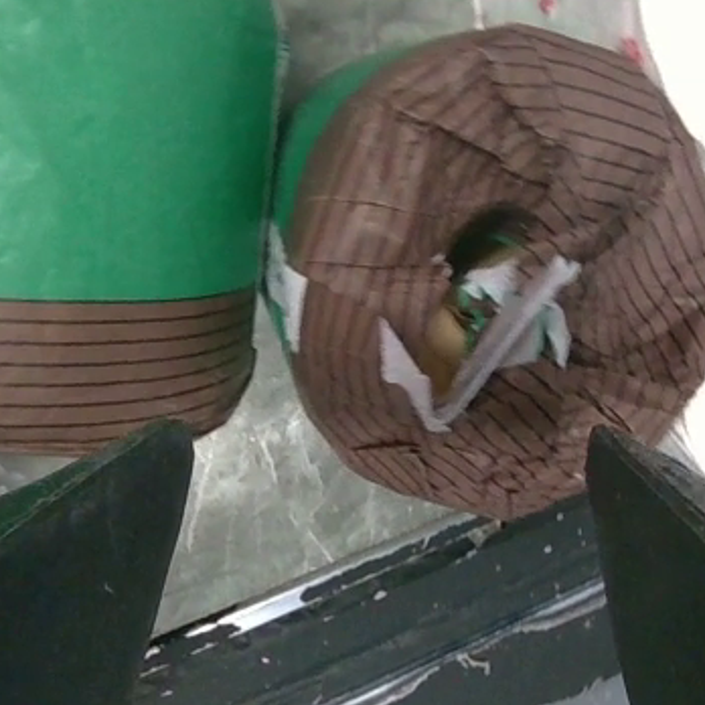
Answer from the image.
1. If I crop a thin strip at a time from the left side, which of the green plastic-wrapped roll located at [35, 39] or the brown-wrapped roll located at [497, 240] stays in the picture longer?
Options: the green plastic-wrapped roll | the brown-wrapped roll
the brown-wrapped roll
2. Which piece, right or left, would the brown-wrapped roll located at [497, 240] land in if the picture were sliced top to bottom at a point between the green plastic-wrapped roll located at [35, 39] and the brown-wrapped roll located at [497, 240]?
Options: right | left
right
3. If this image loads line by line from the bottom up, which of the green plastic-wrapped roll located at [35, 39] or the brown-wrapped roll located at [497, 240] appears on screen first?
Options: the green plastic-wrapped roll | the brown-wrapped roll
the brown-wrapped roll
